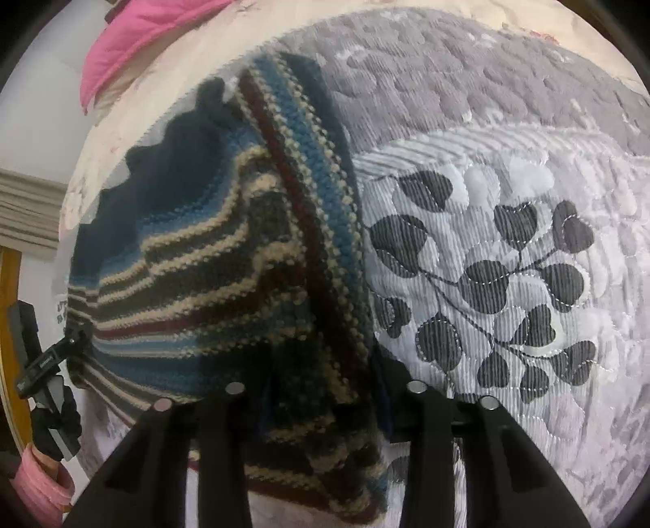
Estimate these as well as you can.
**Question:** With the point at x=324, y=105 as zero, what's the depth of the point @ x=183, y=264, in inches?
**Answer:** 1.3 inches

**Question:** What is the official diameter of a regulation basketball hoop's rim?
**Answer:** 18 inches (about 46 cm)

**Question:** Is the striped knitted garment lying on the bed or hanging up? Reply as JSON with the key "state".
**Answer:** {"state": "lying on the bed"}

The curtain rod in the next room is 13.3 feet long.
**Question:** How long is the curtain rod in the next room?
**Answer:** 13.3 feet

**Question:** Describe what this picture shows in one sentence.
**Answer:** A dark striped knitted garment lies on a grey and white quilted bedspread with a leaf pattern, with black gripper jaws in the foreground and a gloved hand holding a device at the left.

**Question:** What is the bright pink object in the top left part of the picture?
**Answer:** It looks like a pink pillow or cushion.

**Question:** Can you tell how far the point at x=245, y=193 is from the camera, in inches?
**Answer:** 4.8 inches

